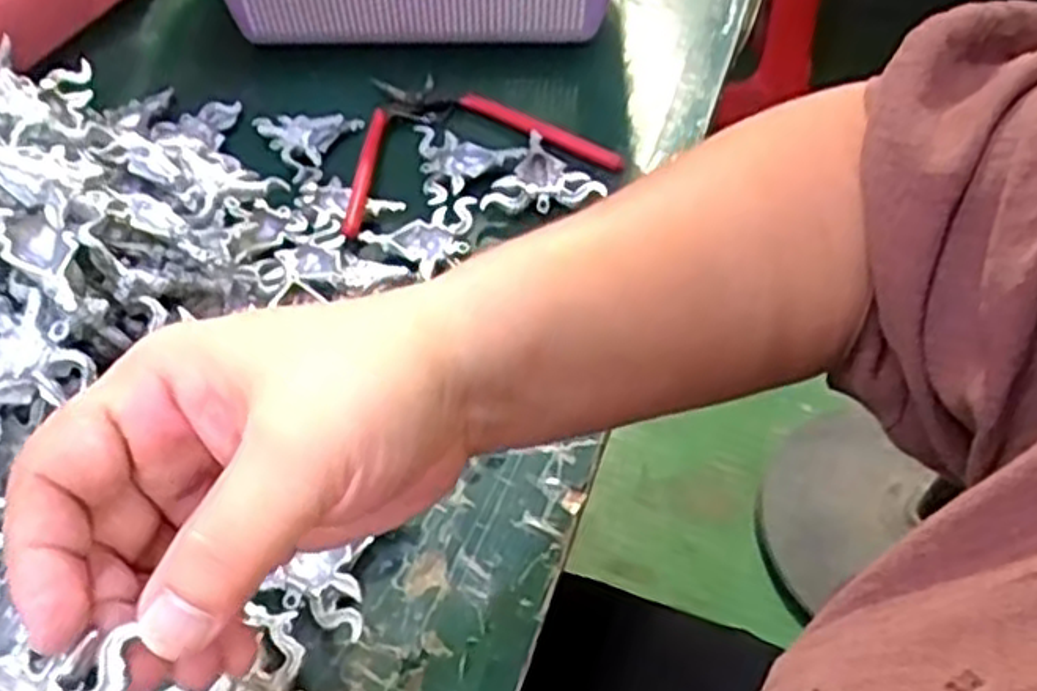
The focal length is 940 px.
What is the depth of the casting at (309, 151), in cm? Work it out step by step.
Edges: (253, 126), (364, 122)
Real size parallel to the image plane ≈ 6.0 cm
Size in pixels = √((364 - 253)² + (126 - 122)²) = 111 px
Depth = focal length · real size / size in pixels = 940 · 6.0 / 111 = 50.8 cm
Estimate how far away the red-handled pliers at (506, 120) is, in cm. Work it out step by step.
Edges: (340, 226), (622, 157)
Real size parallel to the image plane ≈ 15.7 cm
Size in pixels = √((622 - 340)² + (226 - 157)²) = 290 px
Depth = focal length · real size / size in pixels = 940 · 15.7 / 290 = 50.9 cm
